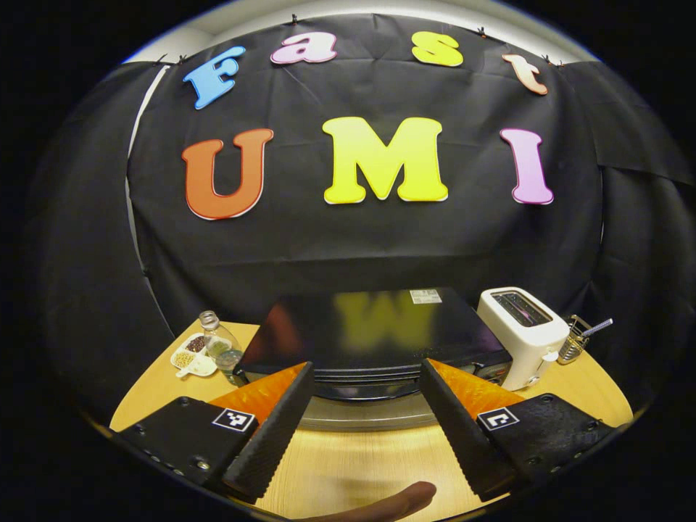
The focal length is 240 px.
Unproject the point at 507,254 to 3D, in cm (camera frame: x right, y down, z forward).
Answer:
(49.4, -2.5, 60.1)

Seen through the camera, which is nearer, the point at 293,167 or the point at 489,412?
the point at 489,412

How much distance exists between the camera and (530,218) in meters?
0.559

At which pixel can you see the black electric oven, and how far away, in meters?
(373, 330), 0.290 meters

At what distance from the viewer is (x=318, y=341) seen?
0.903ft

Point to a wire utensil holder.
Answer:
(572,346)

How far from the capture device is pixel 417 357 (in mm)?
228

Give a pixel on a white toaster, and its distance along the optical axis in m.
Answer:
(521, 333), 0.275 m

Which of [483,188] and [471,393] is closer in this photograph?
[471,393]

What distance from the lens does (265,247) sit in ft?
2.119

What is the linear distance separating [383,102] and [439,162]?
268mm

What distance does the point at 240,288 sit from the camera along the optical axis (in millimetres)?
683

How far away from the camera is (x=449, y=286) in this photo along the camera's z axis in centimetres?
64.3

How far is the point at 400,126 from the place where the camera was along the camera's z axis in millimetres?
539

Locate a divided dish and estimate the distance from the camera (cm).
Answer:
[191, 356], 42.9 cm

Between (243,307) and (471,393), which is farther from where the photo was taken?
(243,307)

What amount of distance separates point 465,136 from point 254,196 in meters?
0.639

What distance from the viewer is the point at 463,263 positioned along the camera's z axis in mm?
620

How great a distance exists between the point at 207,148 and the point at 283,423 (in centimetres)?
80.1

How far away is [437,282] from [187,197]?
84.8 centimetres

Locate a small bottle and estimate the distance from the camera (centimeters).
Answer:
[217,340], 30.2 centimeters

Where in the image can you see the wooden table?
(359, 472)

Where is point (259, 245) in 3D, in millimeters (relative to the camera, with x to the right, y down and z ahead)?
(-261, -52, 644)
